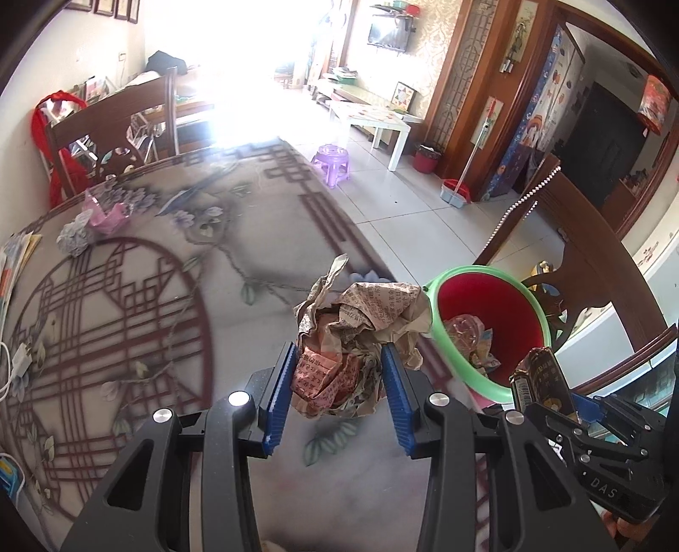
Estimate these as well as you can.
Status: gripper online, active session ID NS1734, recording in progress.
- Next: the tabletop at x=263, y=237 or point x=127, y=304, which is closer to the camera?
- Point x=127, y=304
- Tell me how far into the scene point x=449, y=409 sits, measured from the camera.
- 2.8 inches
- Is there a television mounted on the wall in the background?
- Yes, there is.
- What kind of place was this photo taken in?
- It was taken inside a home, in a room with a tiled floor.
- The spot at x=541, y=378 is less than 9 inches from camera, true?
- Yes
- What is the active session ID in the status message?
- NS1734
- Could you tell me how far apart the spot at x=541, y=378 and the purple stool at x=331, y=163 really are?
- 70.0 inches
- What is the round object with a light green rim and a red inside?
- It is a waste bin.
